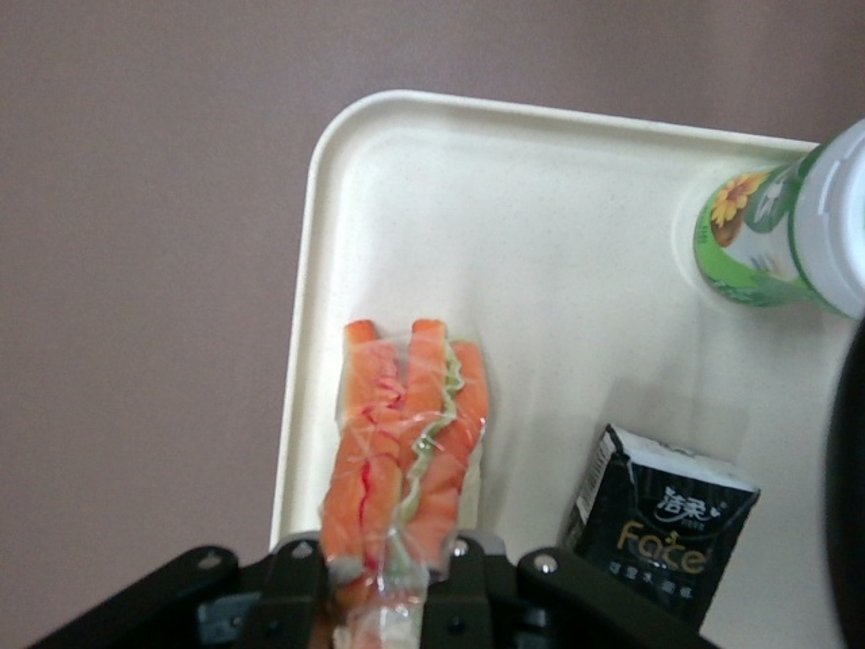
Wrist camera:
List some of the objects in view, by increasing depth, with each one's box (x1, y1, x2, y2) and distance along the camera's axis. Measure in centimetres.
green white plastic canister: [695, 120, 865, 319]; 13.2 cm
white tray: [272, 92, 853, 648]; 20.0 cm

